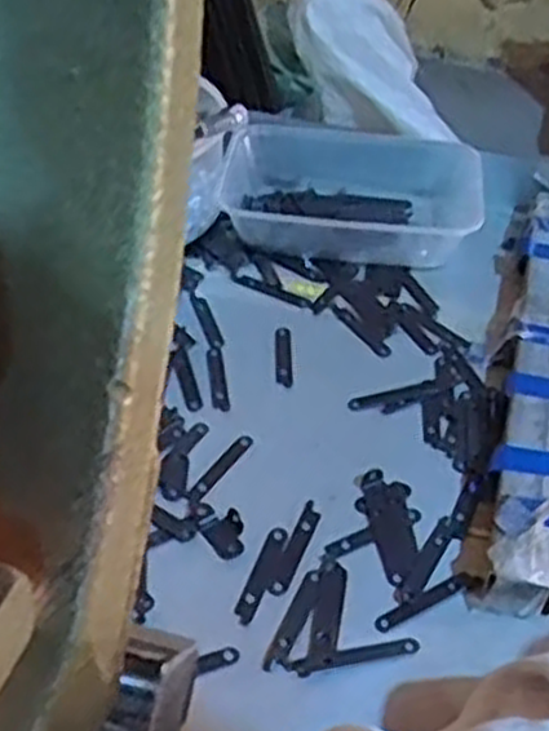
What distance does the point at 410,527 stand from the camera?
44.6 centimetres

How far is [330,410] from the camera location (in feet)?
1.678

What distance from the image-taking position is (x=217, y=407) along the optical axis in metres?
0.507

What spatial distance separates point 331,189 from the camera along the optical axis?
2.257ft

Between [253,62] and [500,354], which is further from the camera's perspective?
[253,62]

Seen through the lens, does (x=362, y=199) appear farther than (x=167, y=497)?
Yes

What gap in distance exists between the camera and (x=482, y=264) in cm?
62.9

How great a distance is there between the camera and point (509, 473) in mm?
448

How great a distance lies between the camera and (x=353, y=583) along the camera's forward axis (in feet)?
1.383

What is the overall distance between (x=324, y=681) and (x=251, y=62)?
156.4 cm

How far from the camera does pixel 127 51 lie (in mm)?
137

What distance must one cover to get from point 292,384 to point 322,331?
0.176 feet

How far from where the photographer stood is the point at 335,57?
6.331 feet

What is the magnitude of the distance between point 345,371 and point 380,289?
8.0cm

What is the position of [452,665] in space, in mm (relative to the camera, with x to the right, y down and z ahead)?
(73, 123, 392)

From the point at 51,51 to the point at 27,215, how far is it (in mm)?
23

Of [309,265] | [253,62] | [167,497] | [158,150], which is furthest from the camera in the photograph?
[253,62]

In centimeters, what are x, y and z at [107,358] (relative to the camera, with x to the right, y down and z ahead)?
(-2.4, -0.1, 14.5)

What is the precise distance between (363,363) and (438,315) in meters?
0.063

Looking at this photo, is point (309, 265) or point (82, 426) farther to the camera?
point (309, 265)

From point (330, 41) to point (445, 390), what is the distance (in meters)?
1.533

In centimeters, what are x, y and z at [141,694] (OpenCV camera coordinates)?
(-2.2, 5.4, 15.9)

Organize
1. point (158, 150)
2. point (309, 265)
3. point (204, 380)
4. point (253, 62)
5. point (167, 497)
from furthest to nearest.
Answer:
point (253, 62)
point (309, 265)
point (204, 380)
point (167, 497)
point (158, 150)
